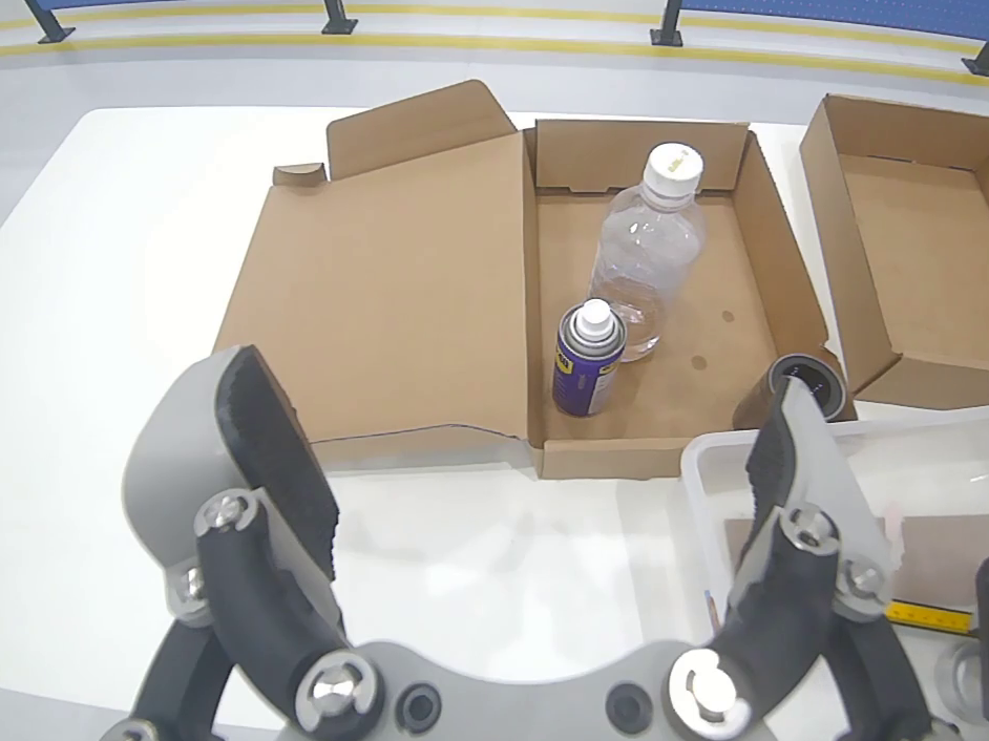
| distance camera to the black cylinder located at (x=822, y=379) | 33.6 centimeters. |
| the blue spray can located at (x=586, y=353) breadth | 4.1 centimeters. |
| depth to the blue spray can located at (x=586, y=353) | 31.6 centimeters. |
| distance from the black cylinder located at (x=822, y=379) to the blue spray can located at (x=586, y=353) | 16.5 centimeters. |
